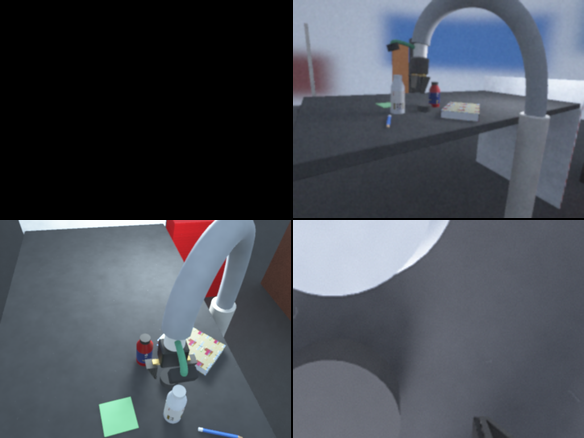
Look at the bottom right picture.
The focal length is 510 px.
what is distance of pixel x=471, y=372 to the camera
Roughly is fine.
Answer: I'd say 227 millimeters.
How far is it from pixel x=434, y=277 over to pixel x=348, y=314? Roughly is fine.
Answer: 39 millimeters or so.
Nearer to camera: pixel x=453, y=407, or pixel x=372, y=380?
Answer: It's pixel x=372, y=380.
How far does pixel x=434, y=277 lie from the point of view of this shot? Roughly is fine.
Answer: About 211 millimeters from the camera.
